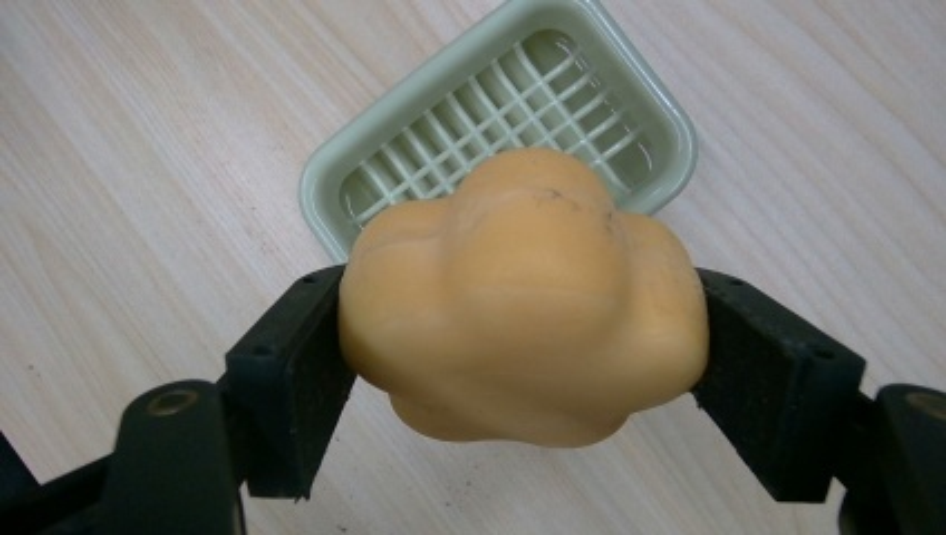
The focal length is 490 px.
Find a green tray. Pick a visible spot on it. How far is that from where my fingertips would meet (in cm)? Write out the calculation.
Where the fingertips would meet: at (510, 295), depth ≈ 11.2 cm
Green tray: at (543, 81), depth ≈ 17.5 cm
Forward = object depth - fingertip depth = 17.5 - 11.2 = 6.3 cm
Right of the fingertips ≈ 1.7 cm
Down from the fingertips ≈ -7.4 cm
Straight-line distance = √(forward² + right² + down²) = √(6.3² + 1.7² + (-7.4)²) = 9.9 cm
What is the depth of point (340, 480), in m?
0.20
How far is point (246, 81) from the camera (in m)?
0.20
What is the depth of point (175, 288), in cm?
20.5
